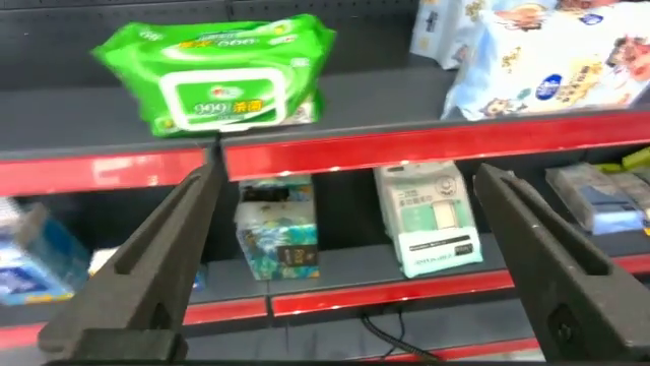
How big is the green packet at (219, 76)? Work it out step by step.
Real span ≈ 19.0 cm
Edges: (122, 81), (319, 71)
Span in pixels = √((319 - 122)² + (81 - 71)²) = 197 px
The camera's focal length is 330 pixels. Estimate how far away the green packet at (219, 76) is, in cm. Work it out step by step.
Depth = focal length × real span / span in pixels = 330 × 19.0 / 197 = 31.8 cm
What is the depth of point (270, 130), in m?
0.382
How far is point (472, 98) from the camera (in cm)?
37.5
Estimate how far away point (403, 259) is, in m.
0.677
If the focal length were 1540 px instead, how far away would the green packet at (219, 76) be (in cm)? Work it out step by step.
Depth = focal length × real span / span in pixels = 1540 × 19.0 / 197 = 148.5 cm
